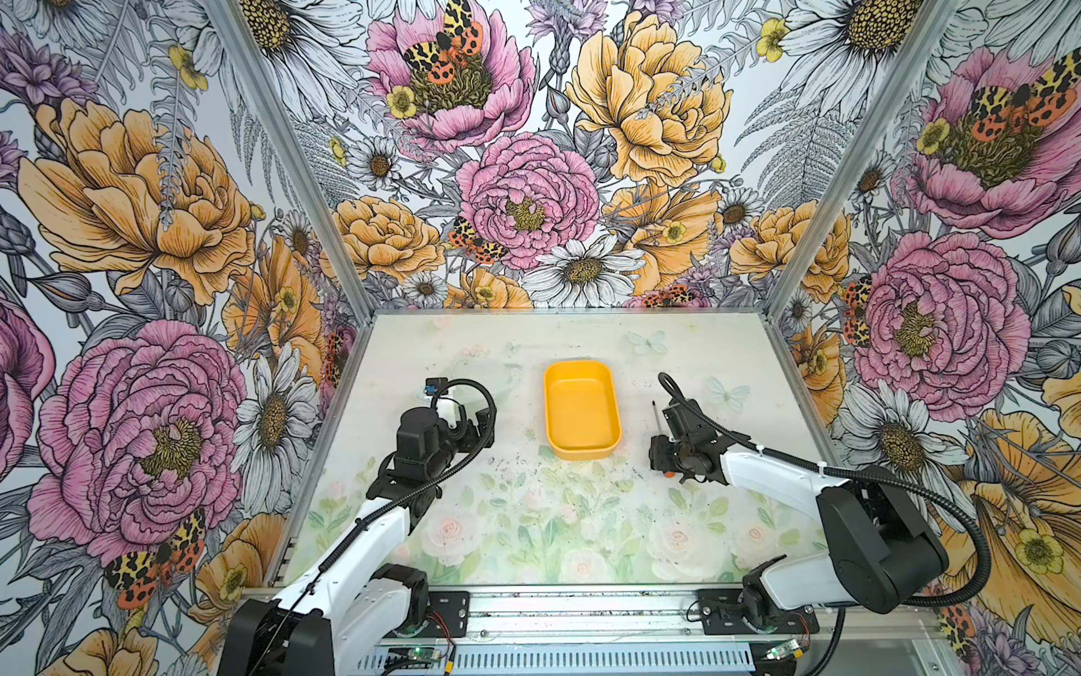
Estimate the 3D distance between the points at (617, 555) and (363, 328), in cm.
93.6
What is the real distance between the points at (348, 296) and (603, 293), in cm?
71.5
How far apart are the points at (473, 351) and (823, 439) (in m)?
0.901
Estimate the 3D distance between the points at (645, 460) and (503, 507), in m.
0.324
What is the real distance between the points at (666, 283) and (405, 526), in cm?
92.2
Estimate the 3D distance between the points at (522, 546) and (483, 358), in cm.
48.2
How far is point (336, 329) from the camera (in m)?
1.125
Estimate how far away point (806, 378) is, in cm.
113.7
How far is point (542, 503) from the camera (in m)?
0.886
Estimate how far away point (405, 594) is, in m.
0.634
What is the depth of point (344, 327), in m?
1.167
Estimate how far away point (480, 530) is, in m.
0.853
